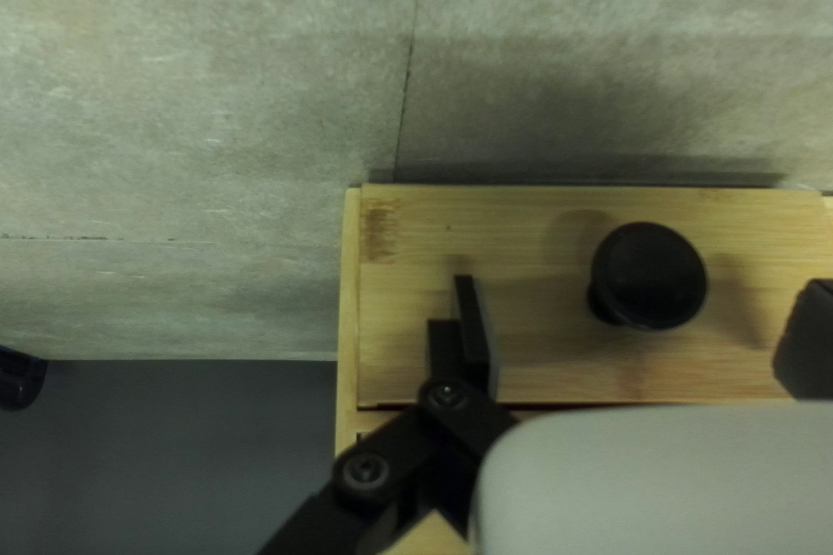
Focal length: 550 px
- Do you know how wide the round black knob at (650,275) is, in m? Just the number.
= 0.033
